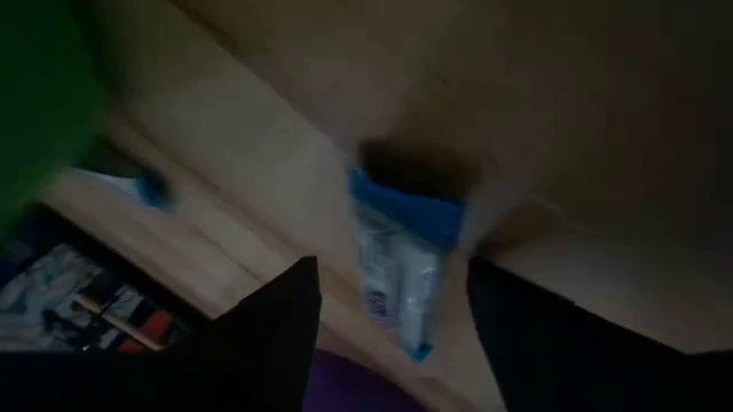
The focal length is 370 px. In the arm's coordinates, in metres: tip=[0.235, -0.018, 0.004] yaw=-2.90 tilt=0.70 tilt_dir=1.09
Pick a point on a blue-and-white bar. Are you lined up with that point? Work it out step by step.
Blue-and-white bar: at (400, 275)
Spot straight below the gripper: (408, 265)
Gap right in the picture ~ -0.002 m
Gap up in the picture ~ -0.007 m
Picture right, in the arm's axes = (cos(yaw), sin(yaw)) = (cos(-2.90), sin(-2.90)) = (-0.971, -0.239)
Picture up, in the arm's axes = (-sin(yaw), cos(yaw)) = (0.239, -0.971)
Move = gap right * picture right + gap up * picture up = -0.002 * (-0.971, -0.239) + (-0.007) * (0.239, -0.971) = (0.000, 0.007) m
New position = tip + move = (0.235, -0.018) + (0.000, 0.007) = (0.235, -0.011) m
Length of the move = sqrt(0.000**2 + 0.007**2) = 0.007 m
Lined up (within 0.02 m)? 0.007 < 0.02, so yes
